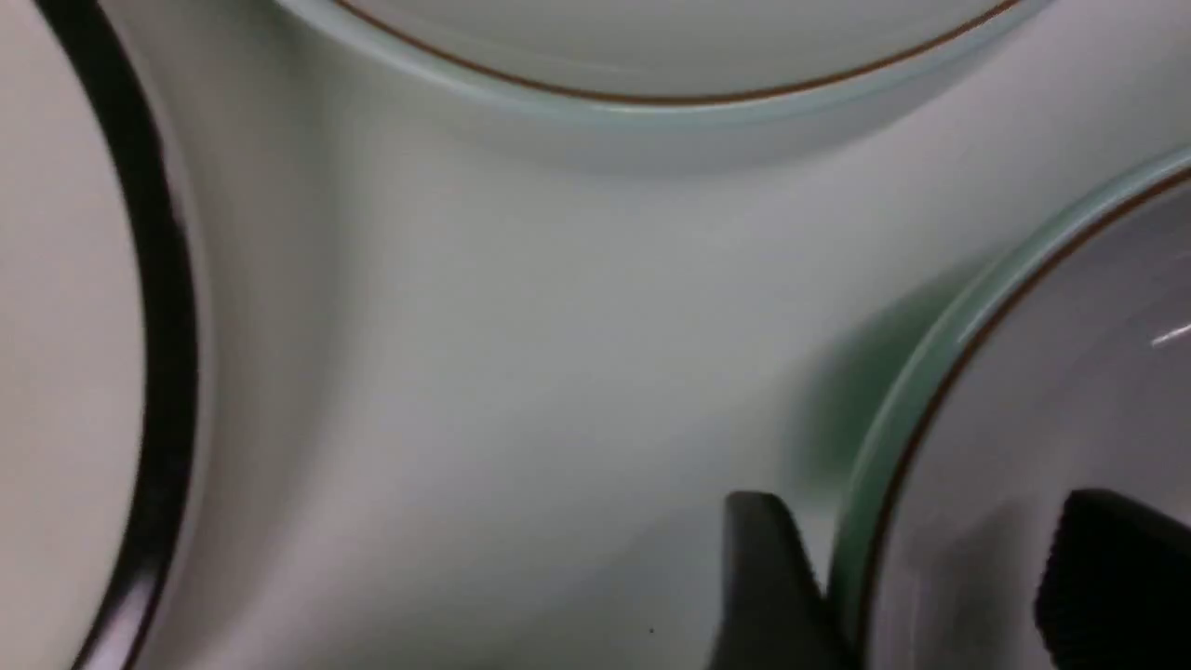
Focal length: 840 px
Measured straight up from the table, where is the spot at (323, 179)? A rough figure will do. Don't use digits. Zero centimetres
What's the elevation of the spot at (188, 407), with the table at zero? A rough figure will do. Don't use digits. Two centimetres
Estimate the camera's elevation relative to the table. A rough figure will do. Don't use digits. Thirteen centimetres
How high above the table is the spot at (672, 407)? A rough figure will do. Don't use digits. Zero centimetres
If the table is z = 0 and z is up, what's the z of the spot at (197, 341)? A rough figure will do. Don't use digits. Two centimetres
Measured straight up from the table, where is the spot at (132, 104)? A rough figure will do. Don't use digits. Two centimetres
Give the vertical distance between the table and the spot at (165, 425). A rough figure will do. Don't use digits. Two centimetres
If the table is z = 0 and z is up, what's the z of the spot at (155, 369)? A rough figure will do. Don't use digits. Two centimetres
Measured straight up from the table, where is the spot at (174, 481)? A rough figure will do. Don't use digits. Two centimetres
